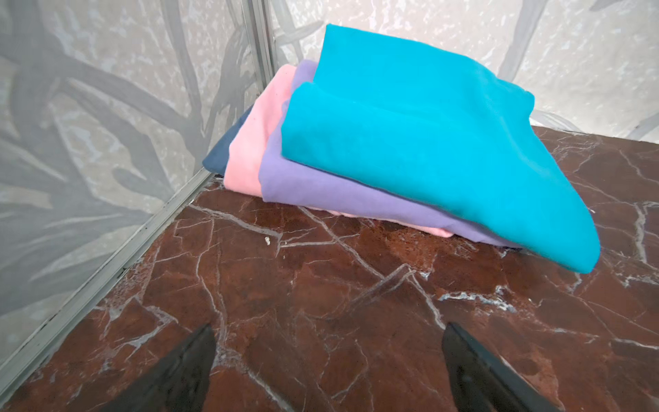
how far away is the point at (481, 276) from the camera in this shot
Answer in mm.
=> approx. 189 mm
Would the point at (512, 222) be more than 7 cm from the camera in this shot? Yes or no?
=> yes
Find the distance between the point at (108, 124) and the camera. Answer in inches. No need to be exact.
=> approx. 9 in
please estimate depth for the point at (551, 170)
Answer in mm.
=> approx. 187 mm
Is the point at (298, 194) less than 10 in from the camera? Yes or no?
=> yes
